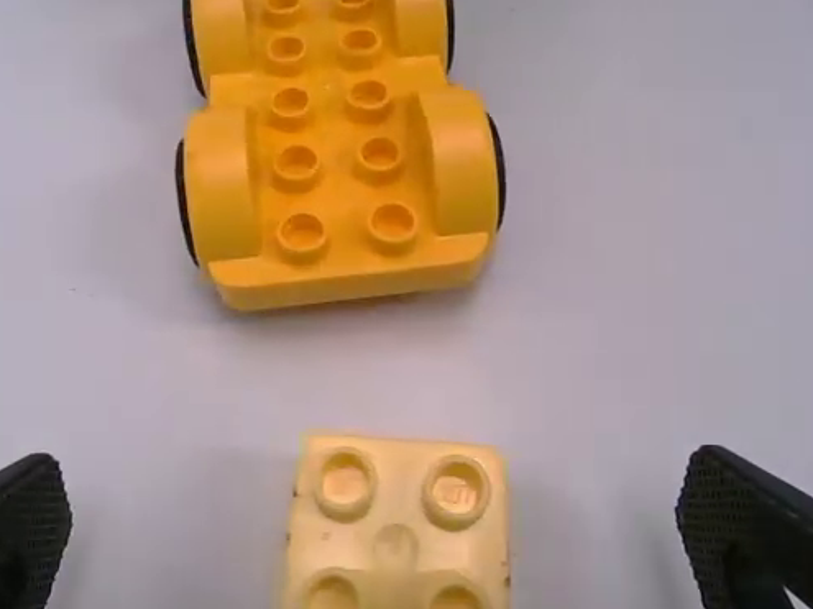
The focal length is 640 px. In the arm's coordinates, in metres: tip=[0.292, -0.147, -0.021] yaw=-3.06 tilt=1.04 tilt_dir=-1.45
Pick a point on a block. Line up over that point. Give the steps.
Block: at (396, 552)
Going straight down, the gripper lands at: (375, 486)
Offset right in the picture ≈ 0.002 m
Offset up in the picture ≈ -0.009 m
Picture right, in the arm's axes = (cos(yaw), sin(yaw)) = (cos(-3.06), sin(-3.06)) = (-0.997, -0.082)
Picture up, in the arm's axes = (-sin(yaw), cos(yaw)) = (0.082, -0.997)
Move = offset right * picture right + offset up * picture up = 0.002 * (-0.997, -0.082) + (-0.009) * (0.082, -0.997) = (-0.003, 0.009) m
New position = tip + move = (0.292, -0.147) + (-0.003, 0.009) = (0.289, -0.138) m
Distance to move = sqrt((-0.003)^2 + 0.009^2) = 0.009 m
Already lined up (within 0.02 m)? 0.009 < 0.02, so yes
